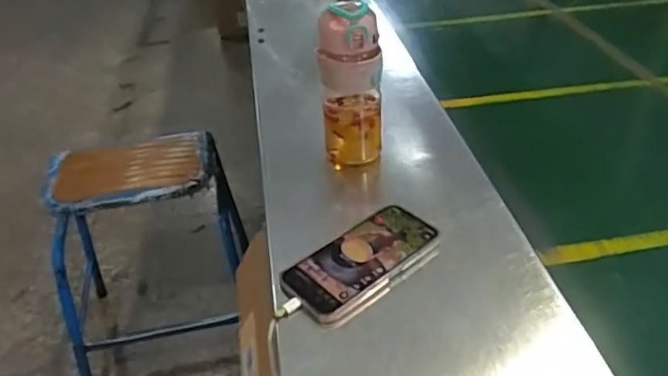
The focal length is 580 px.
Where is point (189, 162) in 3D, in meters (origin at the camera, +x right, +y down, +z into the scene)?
(-0.272, -0.048, 1.121)

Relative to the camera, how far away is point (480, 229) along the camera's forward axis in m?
0.618

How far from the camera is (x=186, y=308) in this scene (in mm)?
1446

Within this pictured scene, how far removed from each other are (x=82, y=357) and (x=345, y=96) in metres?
0.934

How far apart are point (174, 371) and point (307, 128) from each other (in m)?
0.715

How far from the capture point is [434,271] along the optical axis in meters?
0.581

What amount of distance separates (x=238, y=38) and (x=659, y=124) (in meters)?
1.805

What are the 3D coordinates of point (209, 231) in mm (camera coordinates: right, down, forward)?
(-357, 124, 1708)

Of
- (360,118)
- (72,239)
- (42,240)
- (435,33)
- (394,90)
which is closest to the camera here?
(360,118)

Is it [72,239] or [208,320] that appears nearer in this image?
[208,320]

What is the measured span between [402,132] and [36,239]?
143.3 centimetres

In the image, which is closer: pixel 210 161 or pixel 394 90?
pixel 394 90

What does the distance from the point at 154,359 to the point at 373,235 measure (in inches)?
38.05

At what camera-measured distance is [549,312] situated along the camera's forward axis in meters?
0.535

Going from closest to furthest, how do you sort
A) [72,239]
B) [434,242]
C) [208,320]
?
[434,242] → [208,320] → [72,239]

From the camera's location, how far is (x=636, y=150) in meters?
1.641

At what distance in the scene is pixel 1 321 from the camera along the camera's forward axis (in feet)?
4.574

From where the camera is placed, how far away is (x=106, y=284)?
153.3 centimetres

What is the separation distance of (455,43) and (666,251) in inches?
24.84

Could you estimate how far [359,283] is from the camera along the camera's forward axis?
558 mm

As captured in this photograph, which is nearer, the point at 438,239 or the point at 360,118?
the point at 438,239

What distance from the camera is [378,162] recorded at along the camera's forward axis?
2.461 ft

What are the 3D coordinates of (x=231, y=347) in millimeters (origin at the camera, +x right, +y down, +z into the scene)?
(-232, 362, 1357)
